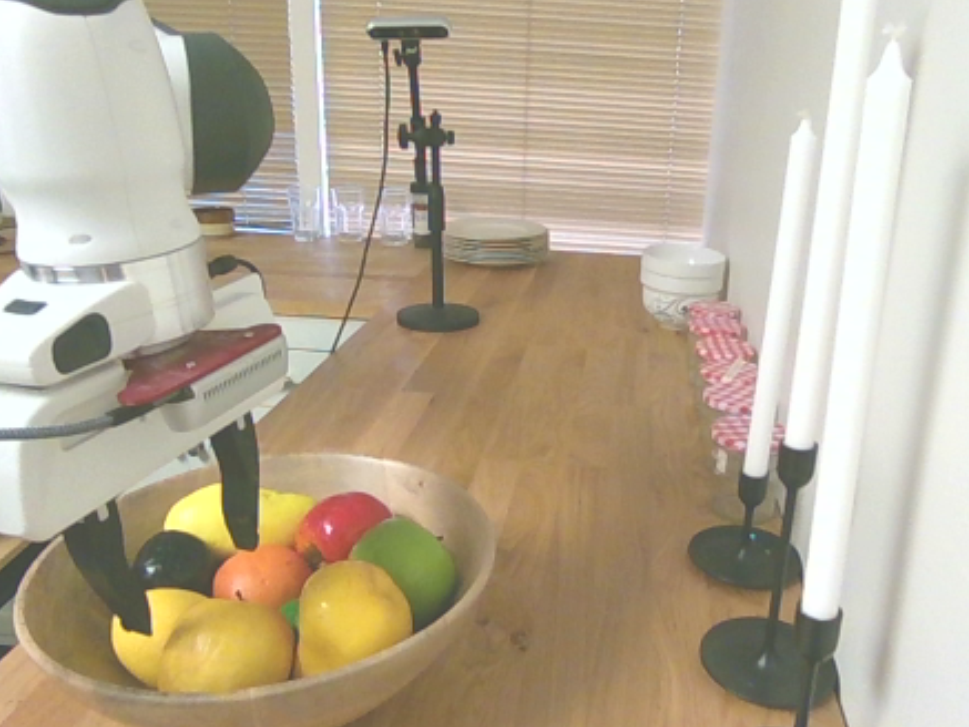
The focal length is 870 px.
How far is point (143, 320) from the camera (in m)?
0.44
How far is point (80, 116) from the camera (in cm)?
40.0
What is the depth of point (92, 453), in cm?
44.7
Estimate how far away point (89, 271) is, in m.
0.42
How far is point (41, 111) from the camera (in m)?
0.40
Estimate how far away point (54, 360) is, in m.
0.41
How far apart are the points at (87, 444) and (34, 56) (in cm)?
18.8
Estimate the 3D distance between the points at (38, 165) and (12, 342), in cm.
8.3
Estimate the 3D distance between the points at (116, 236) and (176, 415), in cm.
11.6
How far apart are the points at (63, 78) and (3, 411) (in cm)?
15.4
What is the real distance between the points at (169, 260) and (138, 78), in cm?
8.9
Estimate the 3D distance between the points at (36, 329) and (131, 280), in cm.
4.9
